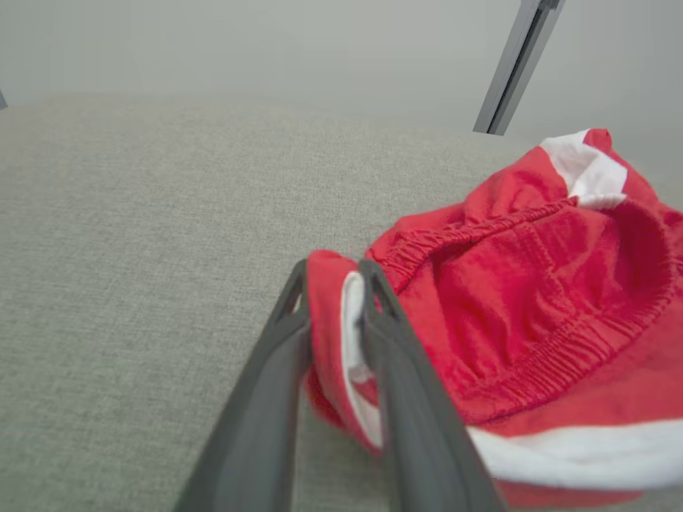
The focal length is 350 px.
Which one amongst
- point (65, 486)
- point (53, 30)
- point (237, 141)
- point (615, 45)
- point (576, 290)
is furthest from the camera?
point (53, 30)

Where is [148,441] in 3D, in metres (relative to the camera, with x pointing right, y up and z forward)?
(-0.072, -0.069, 0.130)

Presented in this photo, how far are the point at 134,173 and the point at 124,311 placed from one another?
0.411 feet

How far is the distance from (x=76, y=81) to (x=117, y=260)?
28.24 inches

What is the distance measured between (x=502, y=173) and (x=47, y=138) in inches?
13.84

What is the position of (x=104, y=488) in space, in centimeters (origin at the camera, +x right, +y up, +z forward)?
(-8.2, -8.0, 12.0)

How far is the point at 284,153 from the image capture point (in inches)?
11.31

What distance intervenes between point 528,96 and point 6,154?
0.742 metres

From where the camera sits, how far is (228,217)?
0.219 m

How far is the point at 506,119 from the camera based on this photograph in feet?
2.165

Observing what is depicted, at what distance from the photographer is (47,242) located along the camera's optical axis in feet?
0.629

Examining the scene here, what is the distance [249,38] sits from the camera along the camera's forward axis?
0.594m

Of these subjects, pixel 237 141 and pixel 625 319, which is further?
pixel 237 141

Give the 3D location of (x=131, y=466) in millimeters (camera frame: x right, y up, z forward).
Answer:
(-75, -75, 125)

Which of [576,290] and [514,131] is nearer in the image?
[576,290]

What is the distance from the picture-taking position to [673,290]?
13.5 centimetres

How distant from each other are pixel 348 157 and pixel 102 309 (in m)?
0.205

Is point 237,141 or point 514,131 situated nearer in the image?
point 237,141

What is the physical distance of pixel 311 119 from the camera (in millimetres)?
361

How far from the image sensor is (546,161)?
21.4cm

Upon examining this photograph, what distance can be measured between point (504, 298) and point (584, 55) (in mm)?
660

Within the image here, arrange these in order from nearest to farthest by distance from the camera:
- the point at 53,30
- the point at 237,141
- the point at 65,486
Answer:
the point at 65,486 → the point at 237,141 → the point at 53,30

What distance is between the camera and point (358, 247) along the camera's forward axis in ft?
0.683
